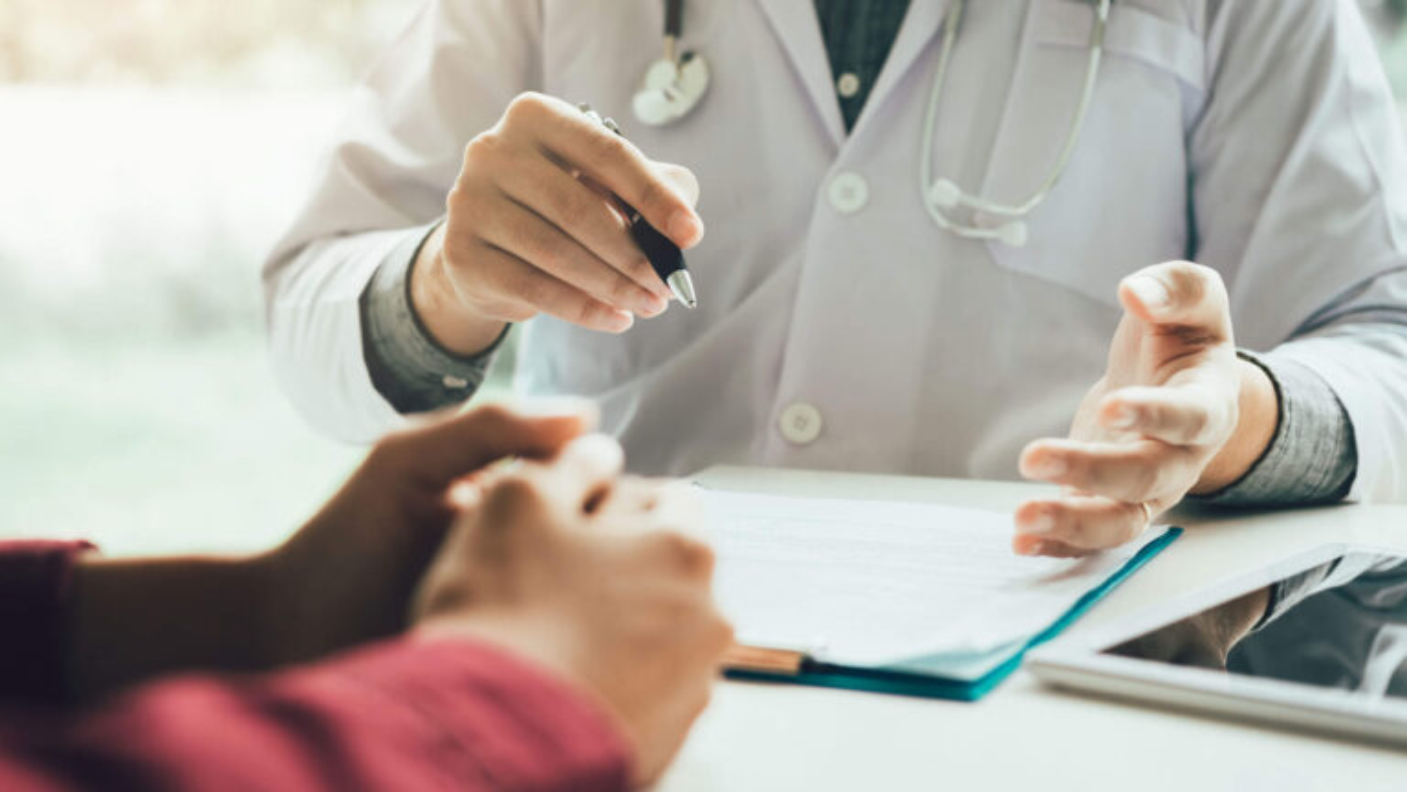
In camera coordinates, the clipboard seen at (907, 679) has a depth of three feet.
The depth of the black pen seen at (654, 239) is four feet.
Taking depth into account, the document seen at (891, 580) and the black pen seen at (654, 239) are one foot apart.
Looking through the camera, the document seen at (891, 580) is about three feet away.
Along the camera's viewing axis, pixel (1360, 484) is four feet out.
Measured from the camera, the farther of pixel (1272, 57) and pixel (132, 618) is pixel (1272, 57).
